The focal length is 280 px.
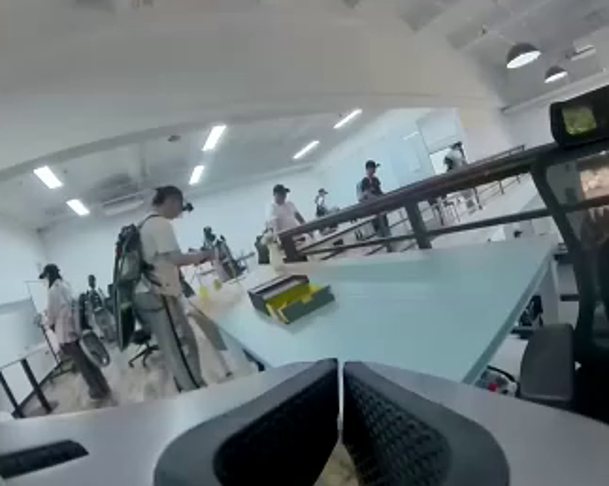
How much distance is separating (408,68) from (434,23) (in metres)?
1.114

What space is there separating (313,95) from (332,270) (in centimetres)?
226.4

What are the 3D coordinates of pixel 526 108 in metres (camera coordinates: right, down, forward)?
(5.126, -3.138, 5.034)

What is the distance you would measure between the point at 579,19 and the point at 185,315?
707.4 cm

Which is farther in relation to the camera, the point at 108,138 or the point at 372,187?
the point at 372,187

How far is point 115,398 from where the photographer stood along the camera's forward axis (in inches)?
104.87

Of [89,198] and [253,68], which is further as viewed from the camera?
[89,198]

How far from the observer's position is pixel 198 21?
7.376 feet

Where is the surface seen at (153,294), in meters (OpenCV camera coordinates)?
(-0.971, 0.336, 1.760)

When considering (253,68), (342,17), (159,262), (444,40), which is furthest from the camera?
(444,40)

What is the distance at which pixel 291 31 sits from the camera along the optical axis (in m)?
2.752

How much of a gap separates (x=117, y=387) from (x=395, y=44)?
19.368 feet

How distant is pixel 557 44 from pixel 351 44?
4.525 m

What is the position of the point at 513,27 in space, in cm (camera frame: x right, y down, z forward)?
(352.9, -375.4, 336.0)

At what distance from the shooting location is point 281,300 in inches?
42.76

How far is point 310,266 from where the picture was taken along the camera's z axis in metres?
1.825

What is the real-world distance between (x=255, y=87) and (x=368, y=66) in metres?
1.729

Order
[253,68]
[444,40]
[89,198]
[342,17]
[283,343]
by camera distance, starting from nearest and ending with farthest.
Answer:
[283,343]
[253,68]
[342,17]
[444,40]
[89,198]

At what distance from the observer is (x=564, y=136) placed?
531 mm

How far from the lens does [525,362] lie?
0.368 metres

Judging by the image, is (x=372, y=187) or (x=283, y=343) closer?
(x=283, y=343)

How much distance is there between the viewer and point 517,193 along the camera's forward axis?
5.049m

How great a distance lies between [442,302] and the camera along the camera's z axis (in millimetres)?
630
